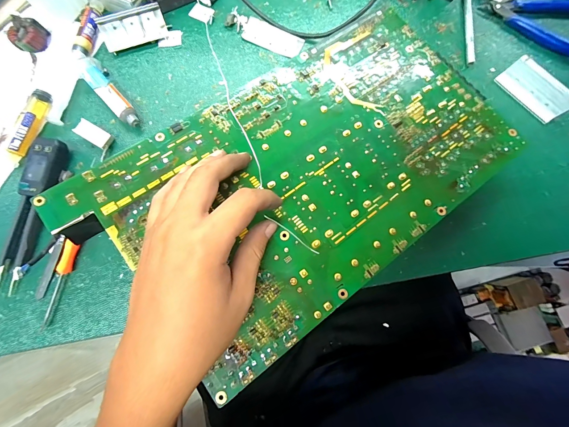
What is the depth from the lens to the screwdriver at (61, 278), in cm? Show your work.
Opposite edges: (72, 242), (44, 328)
Actual size across the view ≈ 8.2 cm
Size in the image = √((72 - 44)² + (328 - 242)²) = 90 px
Focal length ≈ 270 px
Distance = focal length · actual size / size in the image = 270 · 8.2 / 90 = 24.6 cm
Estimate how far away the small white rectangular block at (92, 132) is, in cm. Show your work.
Opposite edges: (77, 124), (110, 144)
Actual size across the view ≈ 4.0 cm
Size in the image = √((110 - 77)² + (144 - 124)²) = 39 px
Distance = focal length · actual size / size in the image = 270 · 4.0 / 39 = 27.7 cm
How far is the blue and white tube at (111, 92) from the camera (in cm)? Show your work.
Opposite edges: (81, 58), (133, 126)
Actual size across the view ≈ 9.1 cm
Size in the image = √((133 - 81)² + (126 - 58)²) = 86 px
Distance = focal length · actual size / size in the image = 270 · 9.1 / 86 = 28.6 cm
